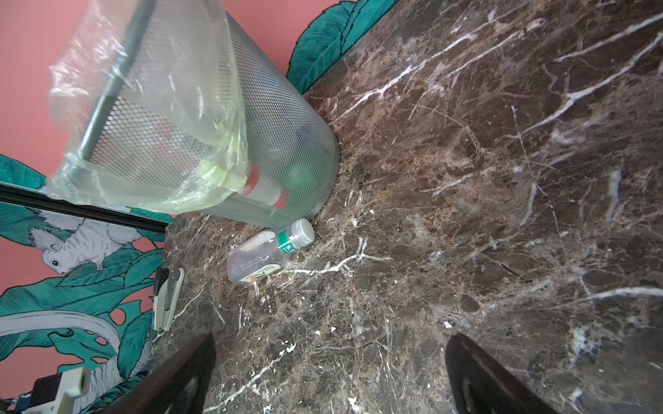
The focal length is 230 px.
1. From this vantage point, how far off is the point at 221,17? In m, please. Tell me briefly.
From where the picture was taken, the point at 221,17 is about 0.210 metres away.
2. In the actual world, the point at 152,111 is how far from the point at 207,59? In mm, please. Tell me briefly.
The distance of the point at 152,111 from the point at 207,59 is about 61 millimetres.
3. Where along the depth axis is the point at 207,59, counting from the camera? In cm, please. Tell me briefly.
The point at 207,59 sits 19.6 centimetres from the camera.
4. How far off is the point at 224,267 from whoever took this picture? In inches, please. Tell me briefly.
The point at 224,267 sits 21.1 inches from the camera.
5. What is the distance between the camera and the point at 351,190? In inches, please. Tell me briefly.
The camera sees the point at 351,190 at a depth of 14.5 inches.
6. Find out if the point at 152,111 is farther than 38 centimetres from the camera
No
